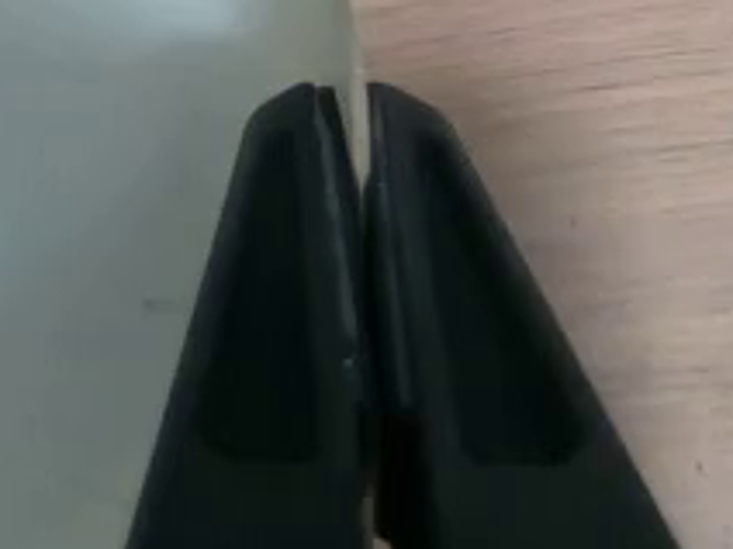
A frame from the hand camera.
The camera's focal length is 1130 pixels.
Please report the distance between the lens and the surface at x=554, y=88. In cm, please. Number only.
15.8
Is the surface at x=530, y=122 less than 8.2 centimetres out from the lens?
No
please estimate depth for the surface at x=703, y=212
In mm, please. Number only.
155
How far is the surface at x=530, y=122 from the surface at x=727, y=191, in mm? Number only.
27
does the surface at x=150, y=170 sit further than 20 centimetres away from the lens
No
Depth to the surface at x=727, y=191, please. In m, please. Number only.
0.155
